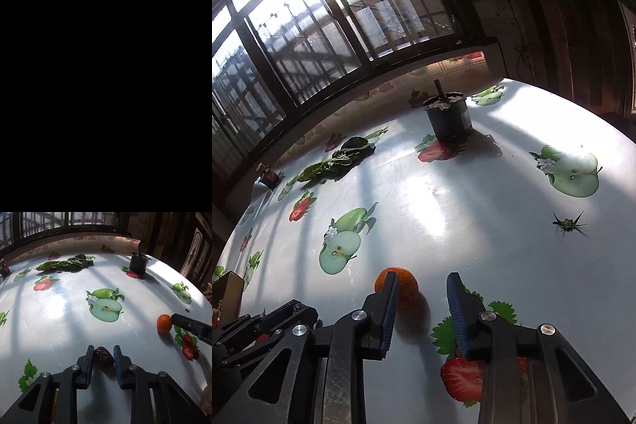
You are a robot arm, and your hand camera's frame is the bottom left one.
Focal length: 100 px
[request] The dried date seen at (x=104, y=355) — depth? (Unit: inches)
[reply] I'd estimate 4.5 in.
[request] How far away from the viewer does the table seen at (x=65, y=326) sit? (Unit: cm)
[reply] Somewhere near 14.6 cm.
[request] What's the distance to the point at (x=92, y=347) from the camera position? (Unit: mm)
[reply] The point at (x=92, y=347) sits about 115 mm away.
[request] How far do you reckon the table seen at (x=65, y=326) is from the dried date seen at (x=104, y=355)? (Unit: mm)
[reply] About 76 mm, straight-line.
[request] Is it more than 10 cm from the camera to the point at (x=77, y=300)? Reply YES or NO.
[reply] YES
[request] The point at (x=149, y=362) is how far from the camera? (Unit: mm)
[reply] Around 124 mm.
